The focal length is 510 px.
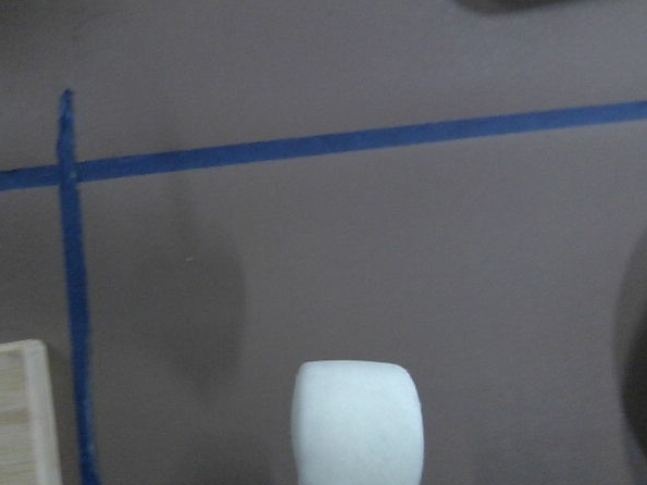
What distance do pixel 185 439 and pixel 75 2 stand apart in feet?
0.732

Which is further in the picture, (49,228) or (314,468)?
(49,228)

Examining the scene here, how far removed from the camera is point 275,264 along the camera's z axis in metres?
0.253

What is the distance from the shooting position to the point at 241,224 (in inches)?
9.94

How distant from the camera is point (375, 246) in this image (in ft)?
0.850

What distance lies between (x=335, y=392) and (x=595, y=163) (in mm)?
214

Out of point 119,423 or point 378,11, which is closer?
point 119,423

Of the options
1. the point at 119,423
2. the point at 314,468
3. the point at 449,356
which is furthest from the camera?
the point at 449,356

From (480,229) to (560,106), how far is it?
8.1 centimetres

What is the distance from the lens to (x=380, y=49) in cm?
26.6

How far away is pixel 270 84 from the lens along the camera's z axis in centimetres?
25.9

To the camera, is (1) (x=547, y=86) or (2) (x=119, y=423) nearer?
(2) (x=119, y=423)

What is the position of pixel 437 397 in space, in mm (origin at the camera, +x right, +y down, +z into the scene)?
(58, 79, 257)

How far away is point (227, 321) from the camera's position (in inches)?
9.75

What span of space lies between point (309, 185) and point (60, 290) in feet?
0.430

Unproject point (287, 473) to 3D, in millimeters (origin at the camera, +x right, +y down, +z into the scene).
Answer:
(-18, 113, 246)

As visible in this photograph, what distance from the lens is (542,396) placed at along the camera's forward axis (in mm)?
262

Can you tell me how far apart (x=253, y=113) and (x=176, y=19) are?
6.2 cm

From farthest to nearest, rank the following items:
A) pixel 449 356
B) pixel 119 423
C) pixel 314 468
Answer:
pixel 449 356 > pixel 119 423 > pixel 314 468

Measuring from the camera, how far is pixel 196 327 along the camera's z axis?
246mm

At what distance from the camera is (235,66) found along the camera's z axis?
0.257 meters

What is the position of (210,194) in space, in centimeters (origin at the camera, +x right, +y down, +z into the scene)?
(-5.7, -2.4, 25.2)

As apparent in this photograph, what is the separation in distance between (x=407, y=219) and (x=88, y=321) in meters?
0.165
